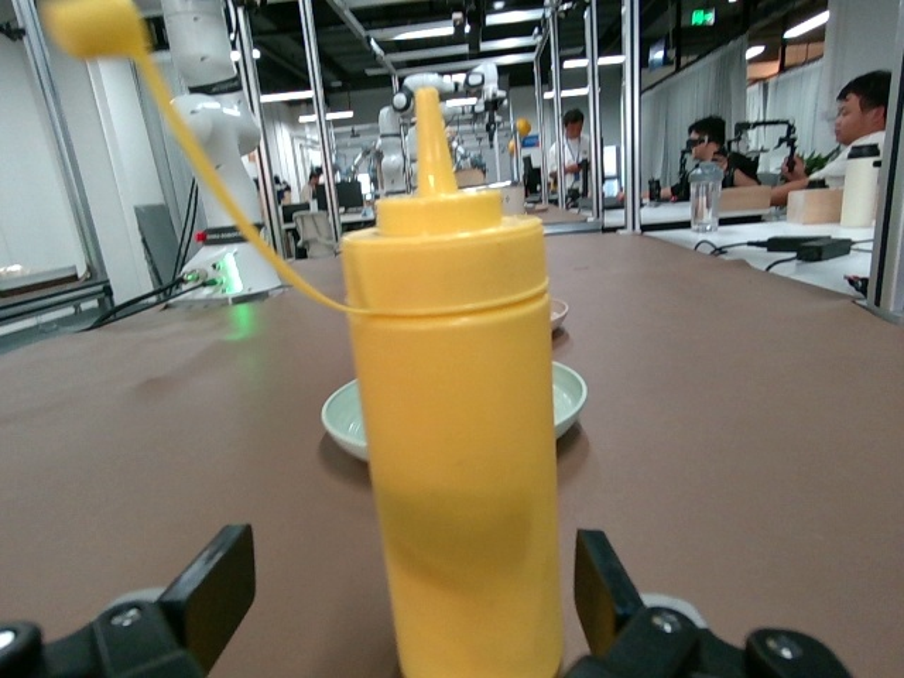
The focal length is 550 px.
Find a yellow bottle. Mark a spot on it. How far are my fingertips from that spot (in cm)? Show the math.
Where the fingertips would meet: pixel (419, 540), depth ≈ 16.4 cm
Yellow bottle: pixel (454, 366), depth ≈ 14.5 cm
Forward = object depth − fingertip depth = 14.5 − 16.4 = -1.9 cm
Right of the fingertips ≈ 1.0 cm
Down from the fingertips ≈ -5.3 cm
Total distance = √(forward² + right² + down²) = √((-1.9)² + 1.0² + (-5.3)²) = 5.7 cm
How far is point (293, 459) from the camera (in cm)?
38.8
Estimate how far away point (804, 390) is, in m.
0.425
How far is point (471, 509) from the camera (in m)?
0.158
